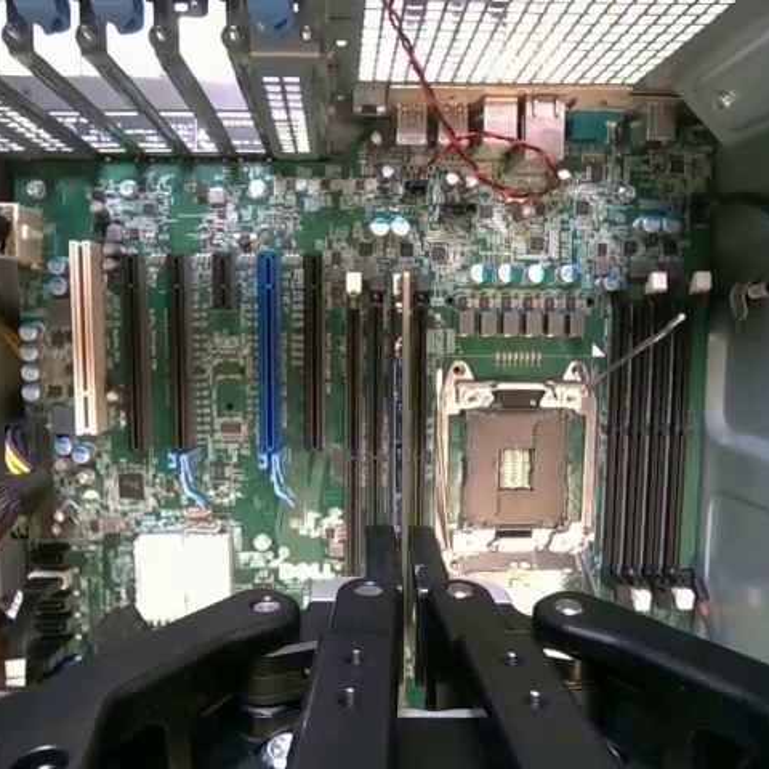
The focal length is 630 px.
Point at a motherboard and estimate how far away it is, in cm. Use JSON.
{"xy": [284, 356], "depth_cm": 29.4}
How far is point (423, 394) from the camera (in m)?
0.292
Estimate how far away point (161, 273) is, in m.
0.289
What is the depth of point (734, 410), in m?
0.282
